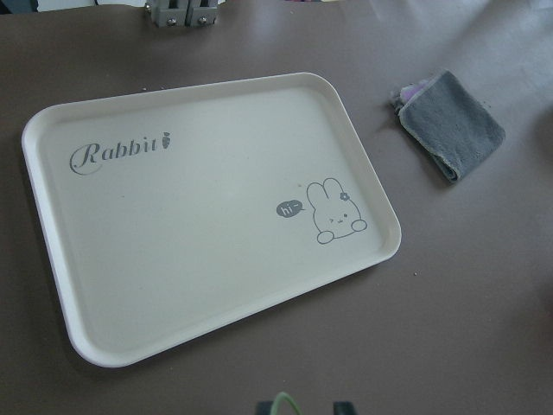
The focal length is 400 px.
Q1. I want to know how far pixel x=302, y=239 is from the camera. (Unit: m) Just the number.
A1. 0.377

Q2. Depth estimate for pixel x=96, y=327, please. (Unit: m) Just the number.
A2. 0.295

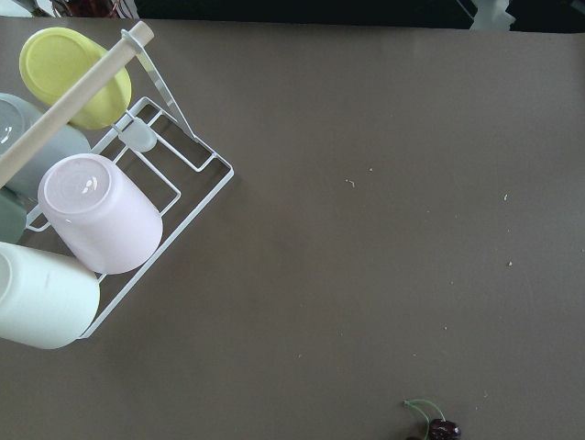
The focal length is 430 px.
Q3. I want to know how far pixel x=493, y=403 is from the camera. (Unit: m) Just the number.
A3. 0.412

Q4. Depth estimate for pixel x=281, y=389, please. (Unit: m) Just the number.
A4. 0.413

